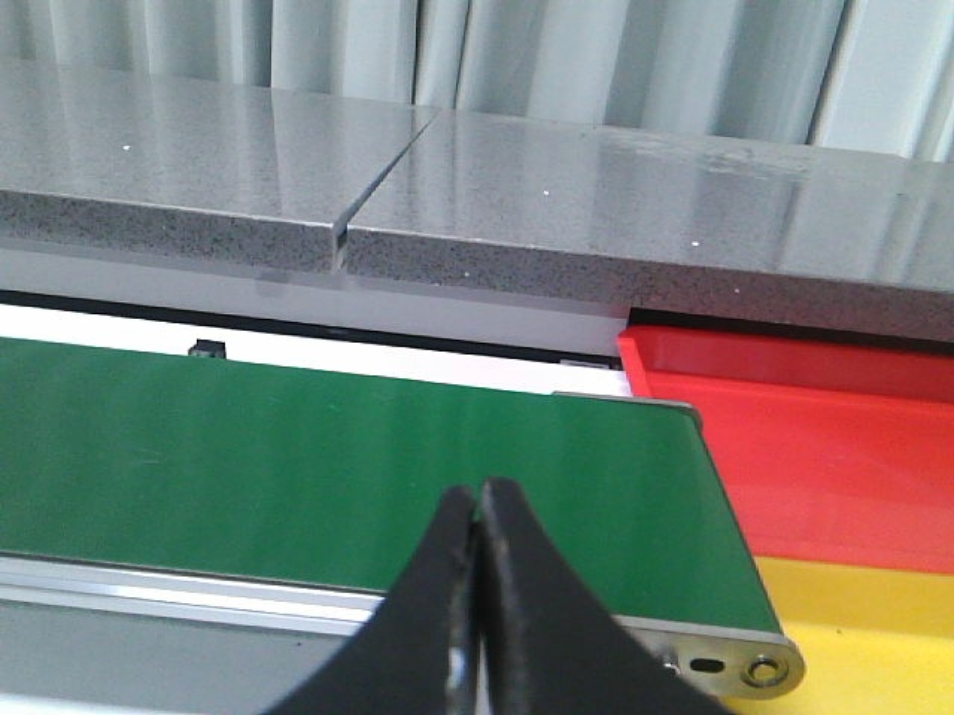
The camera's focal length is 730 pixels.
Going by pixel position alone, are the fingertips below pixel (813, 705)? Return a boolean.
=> false
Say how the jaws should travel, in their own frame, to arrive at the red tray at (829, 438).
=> right 9.4 in; down 6.5 in; forward 13.4 in
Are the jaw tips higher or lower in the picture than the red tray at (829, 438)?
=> lower
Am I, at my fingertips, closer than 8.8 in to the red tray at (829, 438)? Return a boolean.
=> false
